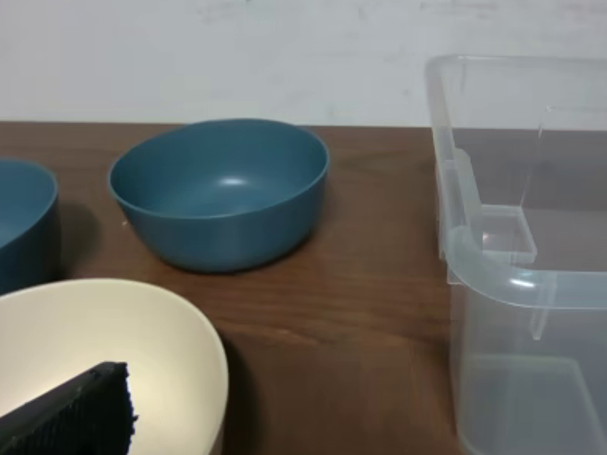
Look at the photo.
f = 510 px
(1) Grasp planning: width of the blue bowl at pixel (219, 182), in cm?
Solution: 15 cm.
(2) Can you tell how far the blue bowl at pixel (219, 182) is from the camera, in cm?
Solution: 47 cm.
